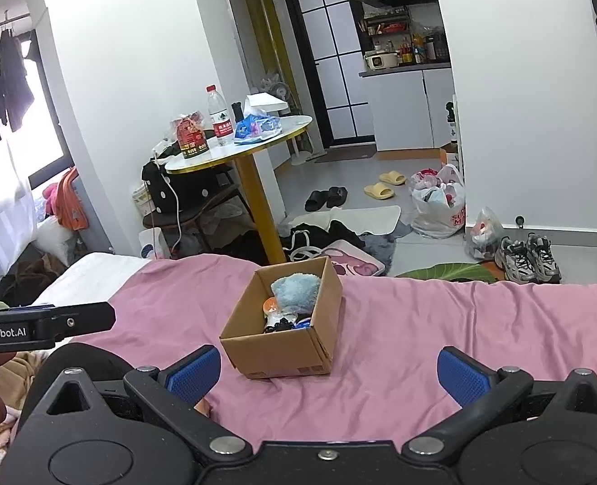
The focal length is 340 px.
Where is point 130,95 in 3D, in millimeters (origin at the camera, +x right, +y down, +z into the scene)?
(-944, -824, 1591)

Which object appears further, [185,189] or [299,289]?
[185,189]

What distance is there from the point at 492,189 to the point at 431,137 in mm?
1299

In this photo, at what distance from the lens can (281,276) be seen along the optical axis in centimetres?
65.1

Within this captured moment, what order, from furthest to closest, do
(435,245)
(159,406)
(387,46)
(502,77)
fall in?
(387,46), (435,245), (502,77), (159,406)

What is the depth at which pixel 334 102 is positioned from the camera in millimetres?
3166

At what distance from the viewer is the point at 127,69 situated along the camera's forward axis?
60.39 inches

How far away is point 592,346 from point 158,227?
66.53 inches

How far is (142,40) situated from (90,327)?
2013mm

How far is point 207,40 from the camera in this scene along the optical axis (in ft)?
4.96

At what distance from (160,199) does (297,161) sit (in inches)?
75.22

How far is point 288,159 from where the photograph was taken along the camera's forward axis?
10.764ft

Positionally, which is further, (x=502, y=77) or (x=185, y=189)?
(x=185, y=189)

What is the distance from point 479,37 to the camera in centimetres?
99.0

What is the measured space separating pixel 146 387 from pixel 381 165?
2746 millimetres

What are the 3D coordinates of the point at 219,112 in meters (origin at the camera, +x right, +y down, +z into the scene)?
(-0.277, -0.447, 1.081)

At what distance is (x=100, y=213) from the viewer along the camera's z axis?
1710 mm

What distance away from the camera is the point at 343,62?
2890 millimetres

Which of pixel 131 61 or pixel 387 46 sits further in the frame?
pixel 387 46

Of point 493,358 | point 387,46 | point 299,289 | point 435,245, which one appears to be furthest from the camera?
point 387,46

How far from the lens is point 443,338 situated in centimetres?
48.7

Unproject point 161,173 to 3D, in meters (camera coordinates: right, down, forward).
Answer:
(-0.652, -0.331, 1.488)

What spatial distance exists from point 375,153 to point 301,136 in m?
0.84
